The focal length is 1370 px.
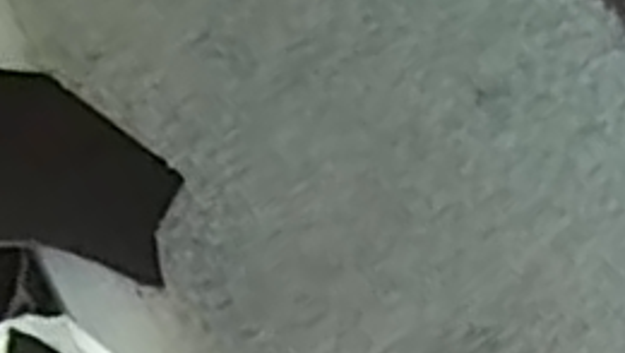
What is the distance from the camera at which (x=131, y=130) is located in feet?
1.73

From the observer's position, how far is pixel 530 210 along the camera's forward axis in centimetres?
51.1

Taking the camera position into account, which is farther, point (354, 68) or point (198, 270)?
point (354, 68)

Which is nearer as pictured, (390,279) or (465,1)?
(390,279)

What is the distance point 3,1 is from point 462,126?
19.2 centimetres

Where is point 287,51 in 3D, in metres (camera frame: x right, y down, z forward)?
(-0.010, -0.050, 0.553)

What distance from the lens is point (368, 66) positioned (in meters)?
0.55

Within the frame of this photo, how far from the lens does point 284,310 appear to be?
488mm

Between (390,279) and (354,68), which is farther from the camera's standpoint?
(354,68)

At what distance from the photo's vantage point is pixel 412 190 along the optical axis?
51.6 centimetres

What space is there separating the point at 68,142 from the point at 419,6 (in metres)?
0.16

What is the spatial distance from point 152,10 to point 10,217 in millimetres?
117

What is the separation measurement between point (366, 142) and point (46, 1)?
14.6 cm

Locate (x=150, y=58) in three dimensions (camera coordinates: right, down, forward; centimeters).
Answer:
(-6.4, -4.7, 54.6)

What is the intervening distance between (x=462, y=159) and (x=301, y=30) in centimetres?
8.9

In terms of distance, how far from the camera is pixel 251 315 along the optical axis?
0.49m

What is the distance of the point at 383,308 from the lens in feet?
1.60

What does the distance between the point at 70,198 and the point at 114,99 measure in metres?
0.05

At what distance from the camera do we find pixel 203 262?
0.50 m

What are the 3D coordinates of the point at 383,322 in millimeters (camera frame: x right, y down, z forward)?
(25, 52, 485)

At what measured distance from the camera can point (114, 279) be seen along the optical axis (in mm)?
486
